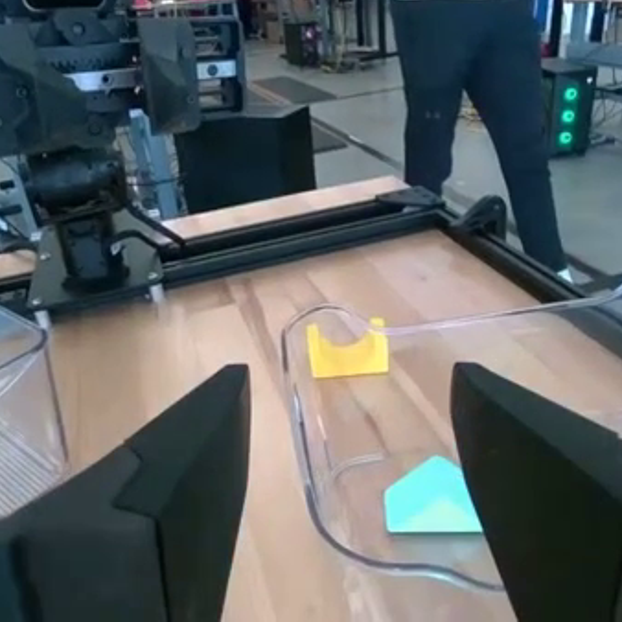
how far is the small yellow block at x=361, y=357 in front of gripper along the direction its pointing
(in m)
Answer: The approach depth from the fingertips to the small yellow block at x=361, y=357 is about 0.297m.
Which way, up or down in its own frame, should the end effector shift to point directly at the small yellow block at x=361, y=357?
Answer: To aim directly at the small yellow block at x=361, y=357, the end effector must shift, in its own frame, down.
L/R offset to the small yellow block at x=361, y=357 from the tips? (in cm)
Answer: The horizontal offset in the image from the tool tip to the small yellow block at x=361, y=357 is 3.2cm right.
